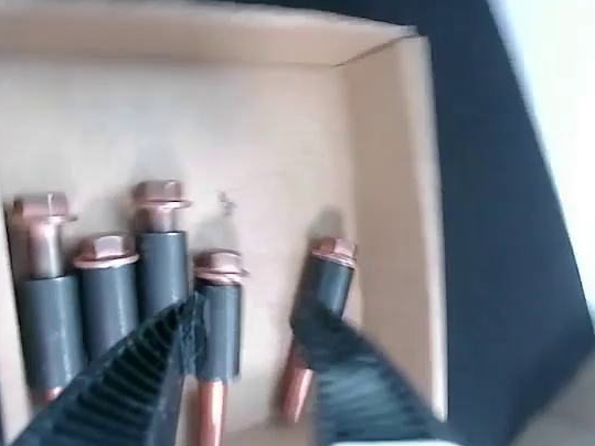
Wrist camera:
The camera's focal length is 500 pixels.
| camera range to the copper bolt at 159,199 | 19 cm |
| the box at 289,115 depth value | 23 cm |
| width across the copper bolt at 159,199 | 2 cm |
